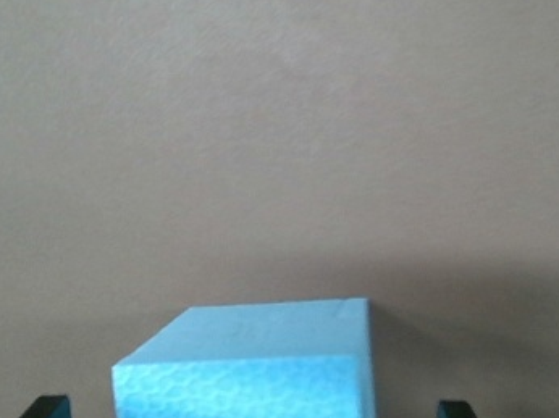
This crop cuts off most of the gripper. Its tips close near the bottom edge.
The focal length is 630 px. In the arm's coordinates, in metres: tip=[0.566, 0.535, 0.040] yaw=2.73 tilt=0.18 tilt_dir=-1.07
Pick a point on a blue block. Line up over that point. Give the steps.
Blue block: pixel (244, 402)
Going straight down, the gripper lands at: (260, 413)
Error right in the image ≈ 0.001 m
Error up in the image ≈ 0.012 m
Image right, in the arm's axes = (cos(yaw), sin(yaw)) = (cos(2.73), sin(2.73)) = (-0.916, 0.400)
Image up, in the arm's axes = (-sin(yaw), cos(yaw)) = (-0.400, -0.916)
Move = error right × image right + error up × image up = 0.001 × (-0.916, 0.400) + 0.012 × (-0.400, -0.916) = (-0.006, -0.011) m
New position = tip + move = (0.566, 0.535) + (-0.006, -0.011) = (0.560, 0.524) m
Length of the move = √((-0.006)² + (-0.011)²) = 0.013 m
Lined up already (within 0.02 m)? 0.013 < 0.02, so yes
